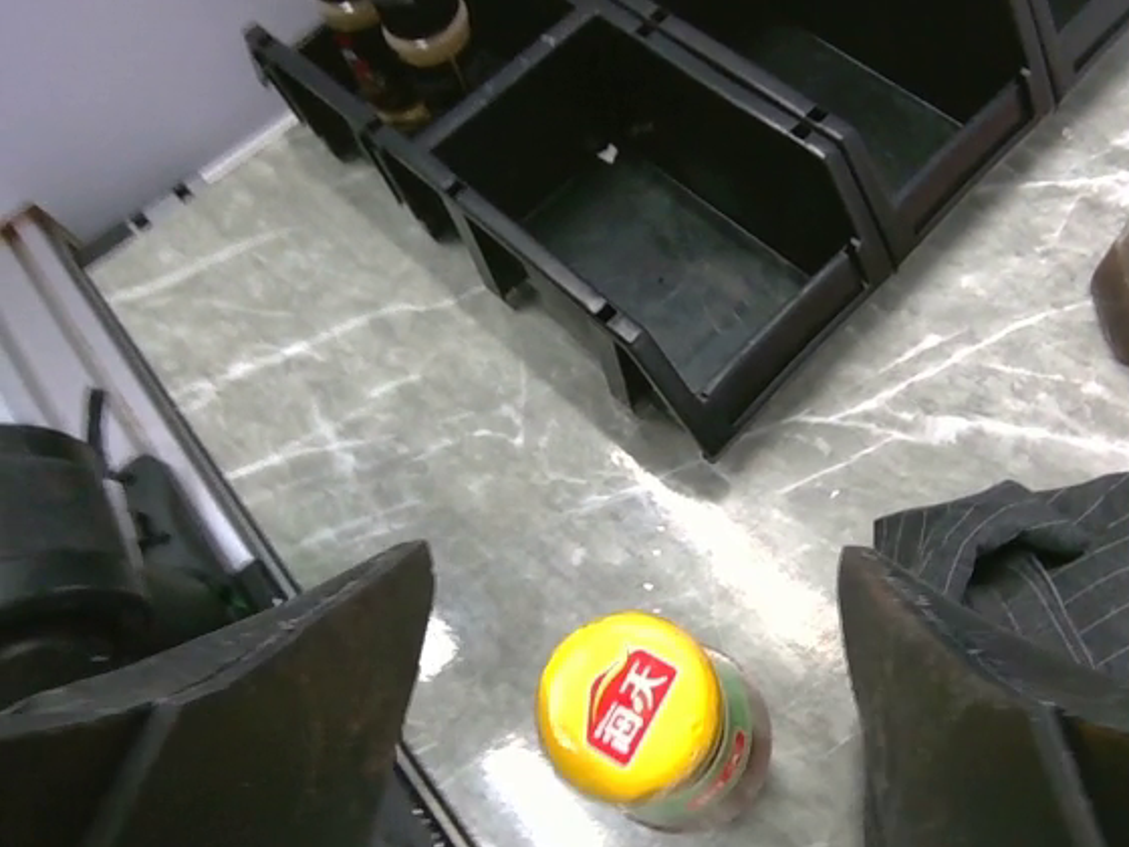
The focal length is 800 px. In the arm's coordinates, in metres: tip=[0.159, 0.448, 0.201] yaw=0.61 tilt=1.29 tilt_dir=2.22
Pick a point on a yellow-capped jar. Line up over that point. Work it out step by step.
Yellow-capped jar: at (640, 718)
Where the gripper would land: (714, 698)
Gap right in the picture ≈ 0.003 m
Gap up in the picture ≈ -0.028 m
Picture right, in the arm's axes = (cos(yaw), sin(yaw)) = (cos(0.61), sin(0.61)) = (0.820, 0.573)
Picture up, in the arm's axes = (-sin(yaw), cos(yaw)) = (-0.573, 0.820)
Move = gap right · picture right + gap up · picture up = 0.003 · (0.820, 0.573) + (-0.028) · (-0.573, 0.820) = (0.019, -0.021) m
New position = tip + move = (0.159, 0.448) + (0.019, -0.021) = (0.178, 0.427) m
Distance to move = √(0.019² + (-0.021)²) = 0.028 m
Lined up before the move (within 0.02 m)? 0.028 ≥ 0.02, so no
